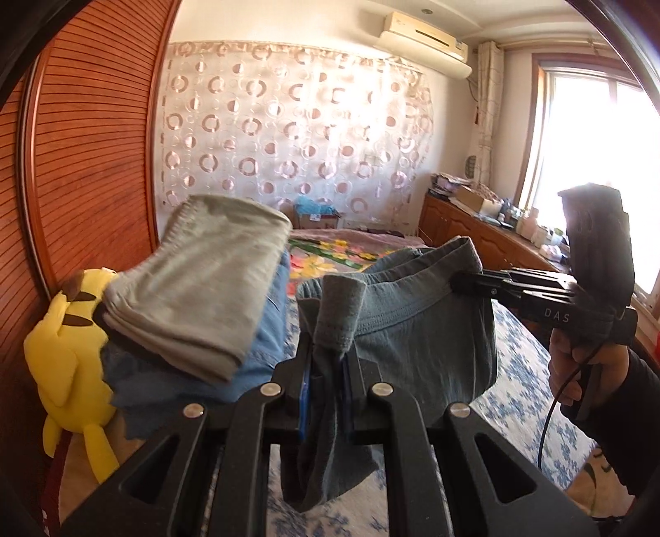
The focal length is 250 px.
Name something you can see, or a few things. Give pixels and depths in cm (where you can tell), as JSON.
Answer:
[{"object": "slatted wooden wardrobe", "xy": [90, 165]}, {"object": "bed", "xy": [524, 396], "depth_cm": 27.1}]

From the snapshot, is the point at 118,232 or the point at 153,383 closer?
the point at 153,383

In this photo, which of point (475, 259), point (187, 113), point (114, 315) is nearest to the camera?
point (114, 315)

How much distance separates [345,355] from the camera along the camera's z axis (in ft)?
0.320

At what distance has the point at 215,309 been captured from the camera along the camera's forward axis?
0.565ft

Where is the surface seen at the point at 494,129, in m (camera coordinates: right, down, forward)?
(1.454, -1.271, 1.591)

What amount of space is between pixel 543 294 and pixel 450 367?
0.091 metres

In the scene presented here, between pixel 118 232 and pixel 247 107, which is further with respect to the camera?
pixel 247 107

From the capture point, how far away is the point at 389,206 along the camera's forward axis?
7.063 ft

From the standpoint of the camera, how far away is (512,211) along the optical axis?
154.9 centimetres

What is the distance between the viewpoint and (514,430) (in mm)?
222

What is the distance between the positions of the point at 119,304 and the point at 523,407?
0.491m

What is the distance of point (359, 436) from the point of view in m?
0.064

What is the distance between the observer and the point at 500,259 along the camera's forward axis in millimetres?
1398

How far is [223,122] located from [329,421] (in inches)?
80.51

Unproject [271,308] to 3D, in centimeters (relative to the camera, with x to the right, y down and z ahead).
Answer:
(-5.5, 3.3, 24.4)

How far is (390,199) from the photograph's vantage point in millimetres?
2125

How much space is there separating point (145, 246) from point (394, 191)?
1.923m
